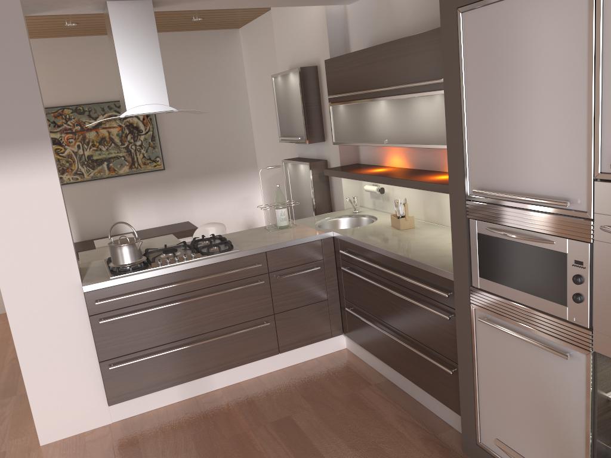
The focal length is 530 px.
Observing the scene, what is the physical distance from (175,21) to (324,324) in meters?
3.43

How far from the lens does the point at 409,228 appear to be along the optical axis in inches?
134

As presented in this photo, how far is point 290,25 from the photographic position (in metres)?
4.51

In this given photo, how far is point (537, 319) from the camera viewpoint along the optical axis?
6.58 feet

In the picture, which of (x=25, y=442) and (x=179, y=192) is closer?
(x=25, y=442)

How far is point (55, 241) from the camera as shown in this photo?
294 cm

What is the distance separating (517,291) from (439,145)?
3.24 ft

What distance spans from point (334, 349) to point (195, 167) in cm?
317

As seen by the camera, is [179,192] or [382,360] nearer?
[382,360]

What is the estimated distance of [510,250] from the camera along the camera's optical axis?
2.06 metres

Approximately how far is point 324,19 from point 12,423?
349 cm

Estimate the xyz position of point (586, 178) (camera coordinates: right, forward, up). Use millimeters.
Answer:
(907, 1705, 164)

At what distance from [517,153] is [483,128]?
20 centimetres

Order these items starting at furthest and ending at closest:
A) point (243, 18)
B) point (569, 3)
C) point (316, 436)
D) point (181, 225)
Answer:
point (181, 225), point (243, 18), point (316, 436), point (569, 3)

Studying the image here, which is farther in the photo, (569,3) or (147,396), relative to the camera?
(147,396)

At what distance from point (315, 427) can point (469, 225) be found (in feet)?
4.81

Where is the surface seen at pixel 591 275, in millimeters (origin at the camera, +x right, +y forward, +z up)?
(954, 1765, -154)

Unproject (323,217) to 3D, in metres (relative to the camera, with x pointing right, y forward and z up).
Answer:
(0.14, 4.06, 0.09)

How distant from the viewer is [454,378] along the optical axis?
2632 millimetres

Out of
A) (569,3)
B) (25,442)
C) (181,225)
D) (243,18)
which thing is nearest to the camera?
(569,3)

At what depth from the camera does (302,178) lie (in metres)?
4.49

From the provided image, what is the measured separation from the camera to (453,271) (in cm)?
252

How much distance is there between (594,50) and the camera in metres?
1.59
